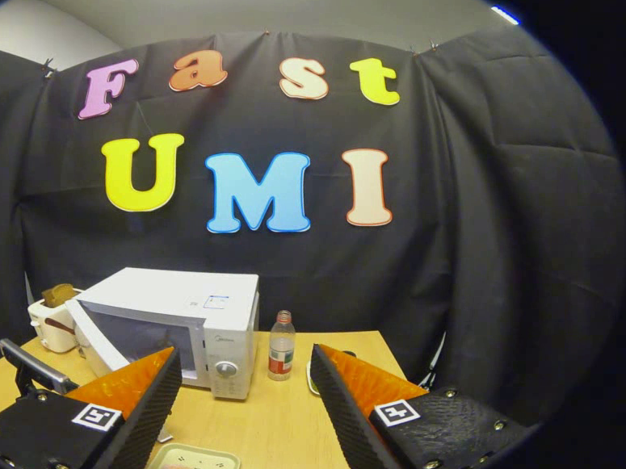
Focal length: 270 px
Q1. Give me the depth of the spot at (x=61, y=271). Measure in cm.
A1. Depth: 66.8 cm.

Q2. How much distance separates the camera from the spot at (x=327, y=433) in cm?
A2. Around 37.6 cm.

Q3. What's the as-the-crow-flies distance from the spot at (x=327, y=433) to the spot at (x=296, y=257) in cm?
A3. Somewhere around 61.3 cm.

